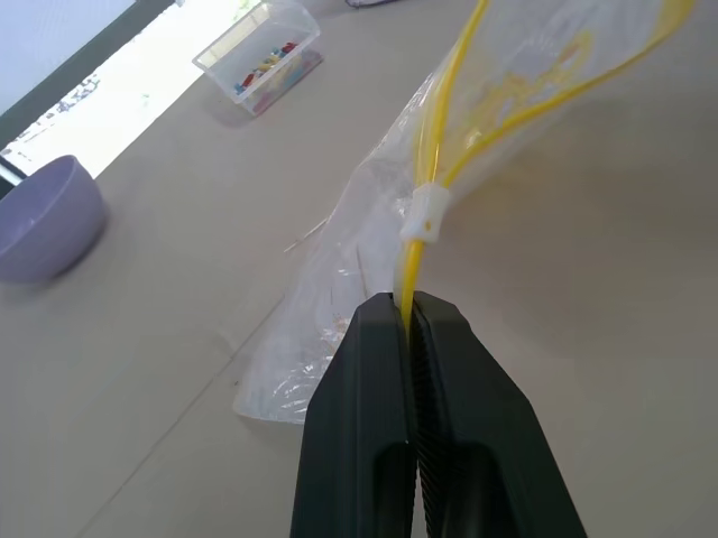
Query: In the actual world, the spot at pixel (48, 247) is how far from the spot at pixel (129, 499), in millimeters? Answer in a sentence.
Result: Measured point to point, the spot at pixel (48, 247) and the spot at pixel (129, 499) are 239 mm apart.
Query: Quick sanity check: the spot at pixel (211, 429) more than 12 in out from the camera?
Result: no
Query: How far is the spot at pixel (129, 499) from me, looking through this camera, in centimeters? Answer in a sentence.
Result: In this image, the depth of the spot at pixel (129, 499) is roughly 21 cm.
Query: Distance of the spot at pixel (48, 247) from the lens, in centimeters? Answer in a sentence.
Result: The distance between the lens and the spot at pixel (48, 247) is 35 cm.
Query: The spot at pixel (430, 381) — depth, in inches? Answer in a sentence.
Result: The range from the camera to the spot at pixel (430, 381) is 3 in.
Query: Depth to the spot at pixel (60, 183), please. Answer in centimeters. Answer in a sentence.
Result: In this image, the depth of the spot at pixel (60, 183) is roughly 41 cm.
